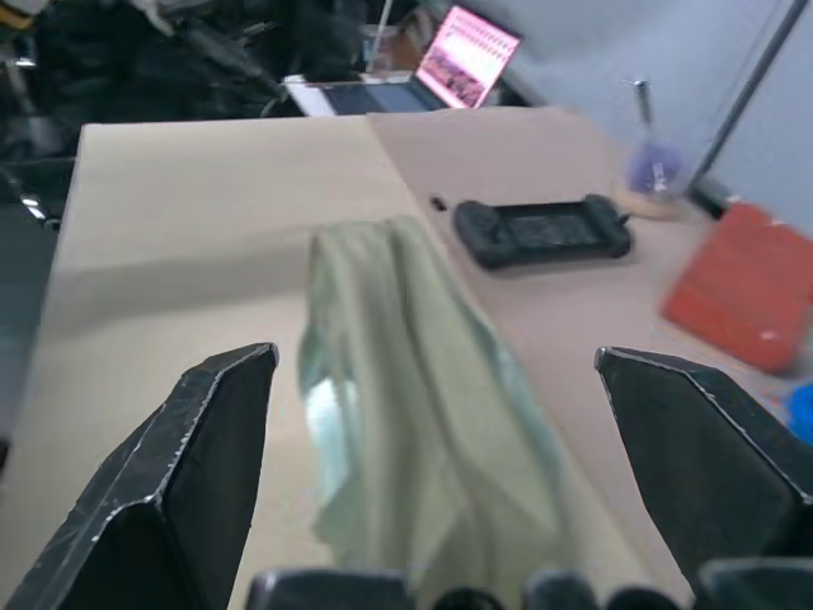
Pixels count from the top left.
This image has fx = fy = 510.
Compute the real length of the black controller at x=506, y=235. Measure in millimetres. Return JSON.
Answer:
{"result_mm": 196}
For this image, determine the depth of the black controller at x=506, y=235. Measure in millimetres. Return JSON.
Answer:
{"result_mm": 535}
